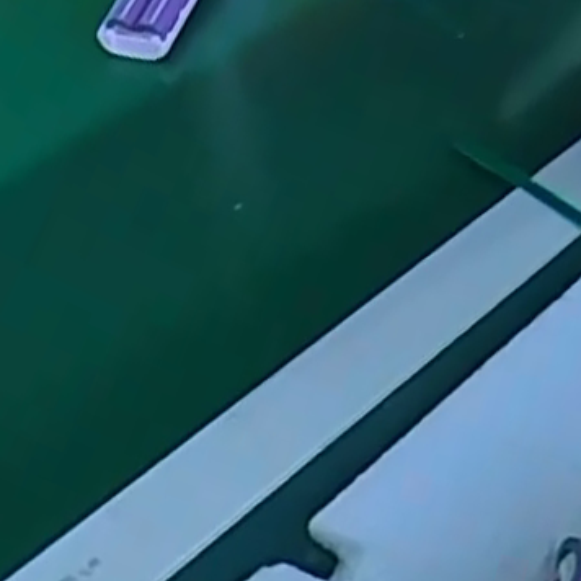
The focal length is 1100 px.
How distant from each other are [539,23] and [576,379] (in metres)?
0.797

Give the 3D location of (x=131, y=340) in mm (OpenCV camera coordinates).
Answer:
(-90, 28, 627)

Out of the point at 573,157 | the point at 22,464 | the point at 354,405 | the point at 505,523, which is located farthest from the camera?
the point at 22,464

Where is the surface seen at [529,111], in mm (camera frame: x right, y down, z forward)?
(301, -225, 1379)

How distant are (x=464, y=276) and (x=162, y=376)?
219 mm

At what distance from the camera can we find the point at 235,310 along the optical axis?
60.4 centimetres

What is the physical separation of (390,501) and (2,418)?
1.099 feet

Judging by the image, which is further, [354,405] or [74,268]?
[74,268]

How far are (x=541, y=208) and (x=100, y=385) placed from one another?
11.17 inches

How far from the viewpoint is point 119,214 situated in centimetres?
57.7

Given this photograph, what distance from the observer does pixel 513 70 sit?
1.266 m

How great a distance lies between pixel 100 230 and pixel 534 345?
24.8 centimetres

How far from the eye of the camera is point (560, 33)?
1.192 m

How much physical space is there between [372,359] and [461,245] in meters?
0.074

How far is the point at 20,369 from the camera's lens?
2.125ft

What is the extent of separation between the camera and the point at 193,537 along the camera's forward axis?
0.414 metres

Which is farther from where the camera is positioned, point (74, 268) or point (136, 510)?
point (74, 268)

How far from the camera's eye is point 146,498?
0.424 metres

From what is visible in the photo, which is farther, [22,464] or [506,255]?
[22,464]

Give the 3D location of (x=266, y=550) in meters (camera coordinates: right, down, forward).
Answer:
(-0.008, 0.094, 0.404)

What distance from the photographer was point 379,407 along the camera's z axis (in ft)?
1.478

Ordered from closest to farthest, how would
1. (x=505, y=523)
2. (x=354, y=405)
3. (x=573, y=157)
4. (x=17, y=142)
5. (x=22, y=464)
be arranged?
(x=505, y=523)
(x=354, y=405)
(x=573, y=157)
(x=17, y=142)
(x=22, y=464)

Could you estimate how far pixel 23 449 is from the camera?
677mm
